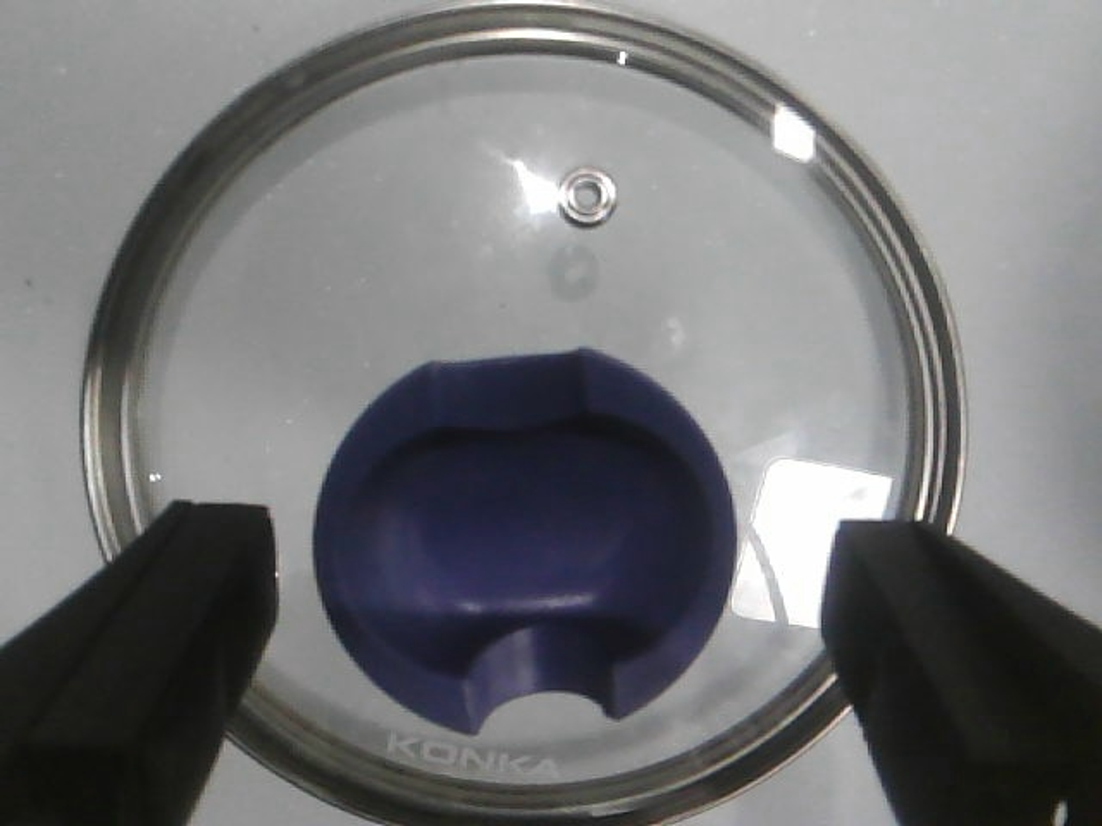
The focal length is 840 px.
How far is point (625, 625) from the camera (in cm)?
13.0
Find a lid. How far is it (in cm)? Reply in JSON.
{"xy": [469, 188], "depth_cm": 17.0}
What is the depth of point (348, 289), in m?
0.173
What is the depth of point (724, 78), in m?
0.167
